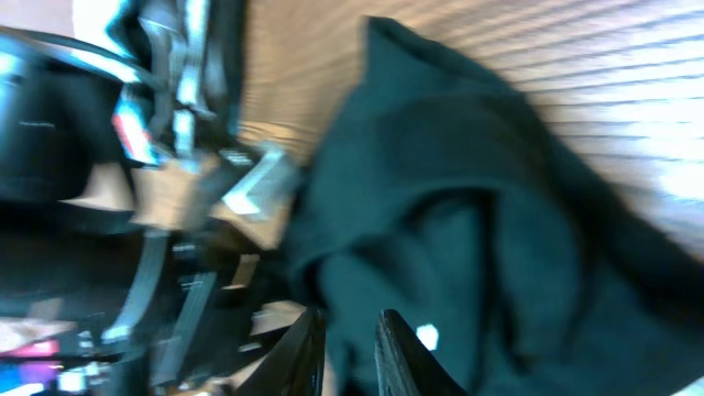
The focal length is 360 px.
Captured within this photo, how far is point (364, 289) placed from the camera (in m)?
0.193

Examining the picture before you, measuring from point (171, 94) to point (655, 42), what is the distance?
1.259ft

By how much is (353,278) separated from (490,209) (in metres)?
0.083

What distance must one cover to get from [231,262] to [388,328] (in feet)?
0.447

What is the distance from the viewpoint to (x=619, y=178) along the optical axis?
0.152m

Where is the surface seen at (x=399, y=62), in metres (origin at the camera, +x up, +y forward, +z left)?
(0.067, 0.176, -0.025)

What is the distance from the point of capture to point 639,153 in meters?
0.146

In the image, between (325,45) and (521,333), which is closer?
(521,333)

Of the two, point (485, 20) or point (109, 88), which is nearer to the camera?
point (109, 88)

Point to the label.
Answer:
[427,334]

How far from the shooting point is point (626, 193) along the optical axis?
0.151 metres

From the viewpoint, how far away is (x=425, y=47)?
178mm

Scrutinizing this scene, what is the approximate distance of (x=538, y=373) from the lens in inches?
5.78

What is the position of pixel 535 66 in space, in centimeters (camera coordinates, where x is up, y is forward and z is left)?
(6.4, 17.5, -9.2)

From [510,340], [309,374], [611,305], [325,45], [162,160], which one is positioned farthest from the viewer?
[162,160]

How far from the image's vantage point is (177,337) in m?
0.172

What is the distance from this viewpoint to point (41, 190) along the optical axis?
0.478 feet

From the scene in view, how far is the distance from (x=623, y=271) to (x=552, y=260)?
2.8 cm
